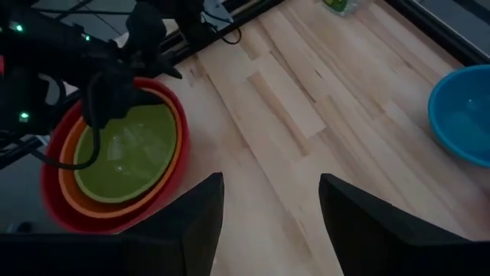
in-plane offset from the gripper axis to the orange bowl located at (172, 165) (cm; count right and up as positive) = -11.7, -10.6
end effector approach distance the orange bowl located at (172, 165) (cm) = 22.6
